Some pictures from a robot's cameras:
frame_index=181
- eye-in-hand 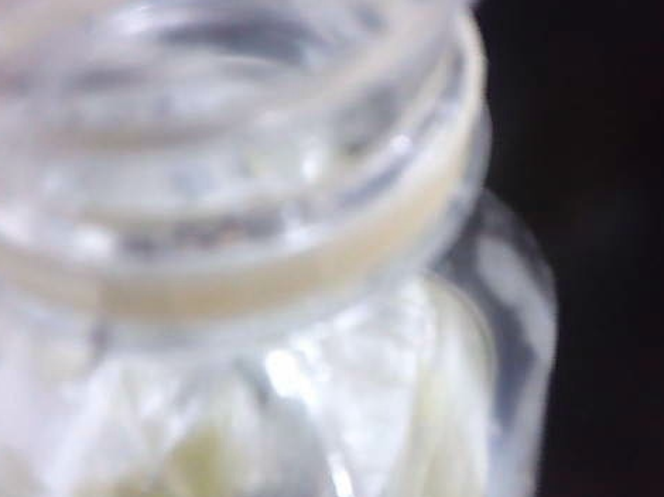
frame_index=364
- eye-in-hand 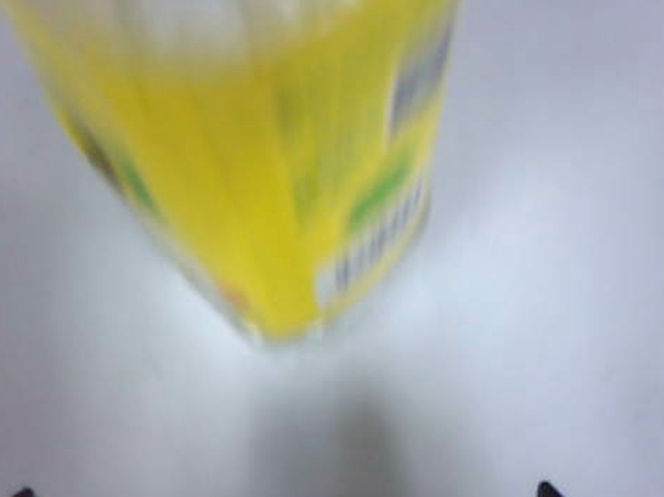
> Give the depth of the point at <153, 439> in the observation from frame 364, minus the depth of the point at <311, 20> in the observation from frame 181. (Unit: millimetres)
-107
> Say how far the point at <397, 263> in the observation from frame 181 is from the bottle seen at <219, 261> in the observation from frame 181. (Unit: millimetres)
63
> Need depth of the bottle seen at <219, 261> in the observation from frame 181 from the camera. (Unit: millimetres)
227
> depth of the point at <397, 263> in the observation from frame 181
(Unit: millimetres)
227
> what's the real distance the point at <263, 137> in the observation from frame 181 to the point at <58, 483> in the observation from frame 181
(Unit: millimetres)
135
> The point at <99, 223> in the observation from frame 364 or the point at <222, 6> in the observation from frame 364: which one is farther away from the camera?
point at <222, 6> in the observation from frame 364
